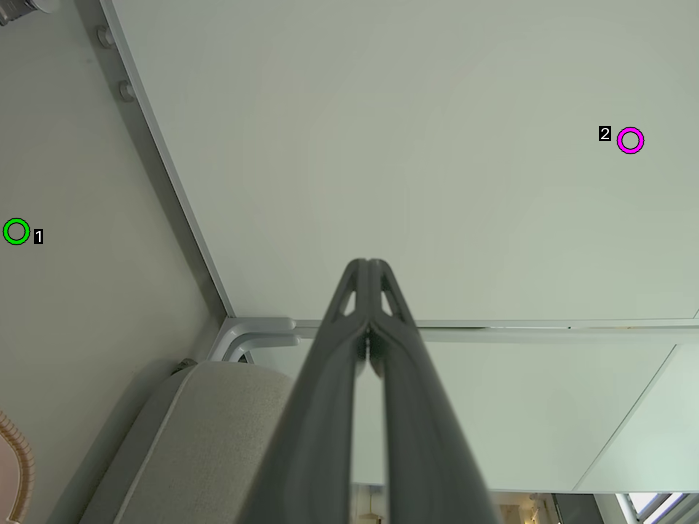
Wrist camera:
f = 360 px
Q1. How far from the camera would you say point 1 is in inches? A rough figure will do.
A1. About 19 inches.

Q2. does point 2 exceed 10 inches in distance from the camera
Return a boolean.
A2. True

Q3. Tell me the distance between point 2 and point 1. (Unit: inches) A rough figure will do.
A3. About 37 inches.

